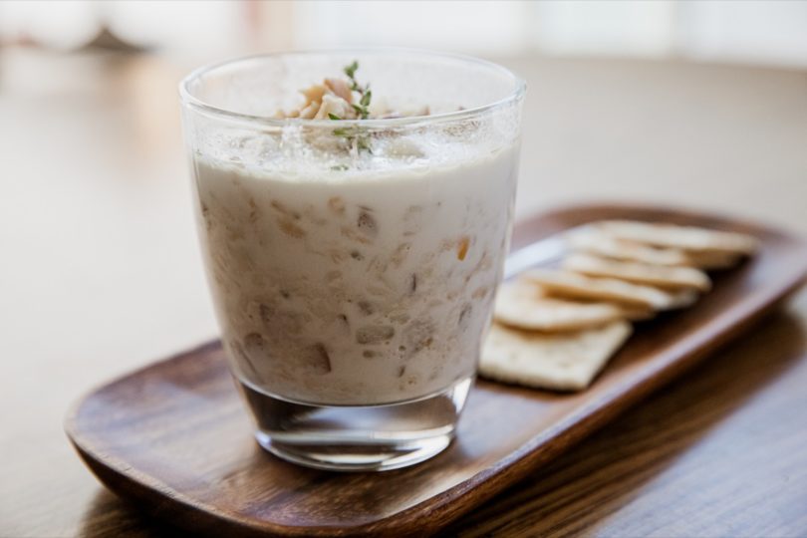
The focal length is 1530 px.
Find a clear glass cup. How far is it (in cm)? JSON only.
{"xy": [354, 244], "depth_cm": 35.5}
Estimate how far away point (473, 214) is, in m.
0.37
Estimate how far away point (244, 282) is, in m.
0.37
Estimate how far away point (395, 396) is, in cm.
38.0
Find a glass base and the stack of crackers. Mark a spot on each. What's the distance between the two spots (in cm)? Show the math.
Glass base: at (358, 430), depth ≈ 38.2 cm
Stack of crackers: at (599, 298), depth ≈ 47.4 cm
Offset in the image plane ≈ 7.9 cm
Depth offset = 47.4 - 38.2 = 9.2 cm
Straight-line distance = sqrt(offset in the image plane^2 + depth offset^2) = sqrt(7.9^2 + 9.2^2) = 12.1 cm
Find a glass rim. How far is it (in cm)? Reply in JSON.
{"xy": [371, 122], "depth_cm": 34.6}
